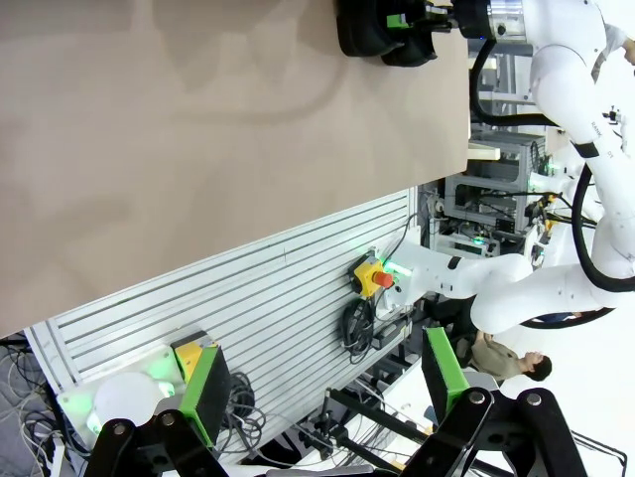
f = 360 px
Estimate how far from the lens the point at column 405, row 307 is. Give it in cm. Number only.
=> 118
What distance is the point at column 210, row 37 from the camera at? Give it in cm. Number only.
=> 39
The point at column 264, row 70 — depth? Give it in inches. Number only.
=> 18
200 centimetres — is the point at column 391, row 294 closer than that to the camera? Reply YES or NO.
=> YES
